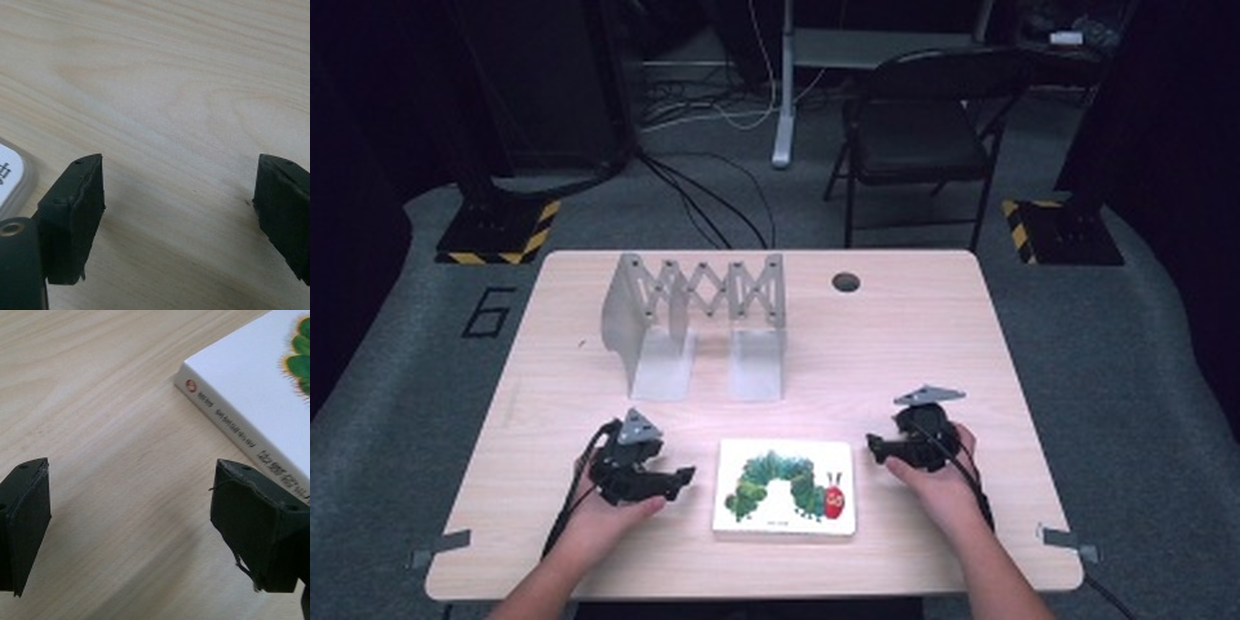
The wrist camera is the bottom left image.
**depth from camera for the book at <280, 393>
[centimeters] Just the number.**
13.8

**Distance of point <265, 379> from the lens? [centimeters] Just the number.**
14.0

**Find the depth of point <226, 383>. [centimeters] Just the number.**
13.5

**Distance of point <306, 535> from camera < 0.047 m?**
nope

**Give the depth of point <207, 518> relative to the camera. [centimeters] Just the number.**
12.2

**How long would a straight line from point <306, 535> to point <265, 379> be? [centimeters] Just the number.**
9.1

